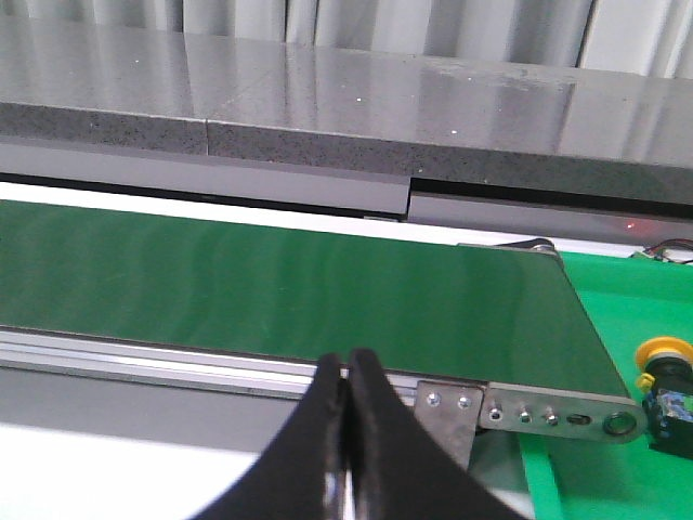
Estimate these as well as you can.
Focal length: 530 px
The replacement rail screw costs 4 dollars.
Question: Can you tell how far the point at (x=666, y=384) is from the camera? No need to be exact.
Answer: 34 centimetres

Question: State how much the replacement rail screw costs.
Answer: The replacement rail screw costs 4 dollars.

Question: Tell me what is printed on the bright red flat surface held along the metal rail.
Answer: The flat surface along the metal rail is dark green, not red, and it looks plain with nothing printed on it.

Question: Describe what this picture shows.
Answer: A dark pointed gripper is in front of a long green surface edged by a metal rail, with a speckled grey slab behind it and a dark item with a yellow-orange ring at the right.

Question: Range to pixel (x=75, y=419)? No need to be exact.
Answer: 32 centimetres

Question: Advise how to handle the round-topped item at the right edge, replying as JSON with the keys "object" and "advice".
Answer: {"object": "dark item with a yellow-orange ring-shaped top", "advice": "Approach slowly, keep clear of the nearby metal rail and cables, and grip it gently by its sides."}

